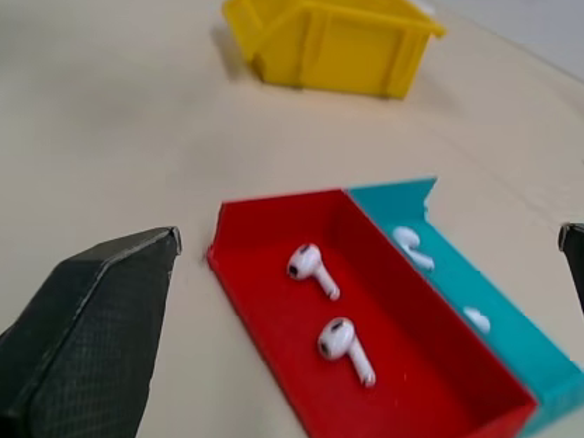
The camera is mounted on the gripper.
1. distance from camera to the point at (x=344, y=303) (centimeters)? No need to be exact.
28 centimeters, roughly.
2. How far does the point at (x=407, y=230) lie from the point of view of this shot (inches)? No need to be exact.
It's roughly 13 inches from the lens.
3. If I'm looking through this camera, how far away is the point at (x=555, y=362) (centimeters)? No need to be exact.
About 27 centimeters.
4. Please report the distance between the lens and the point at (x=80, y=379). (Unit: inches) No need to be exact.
The depth is 3 inches.
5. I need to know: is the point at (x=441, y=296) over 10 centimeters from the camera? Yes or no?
yes
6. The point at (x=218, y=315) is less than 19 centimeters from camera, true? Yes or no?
no
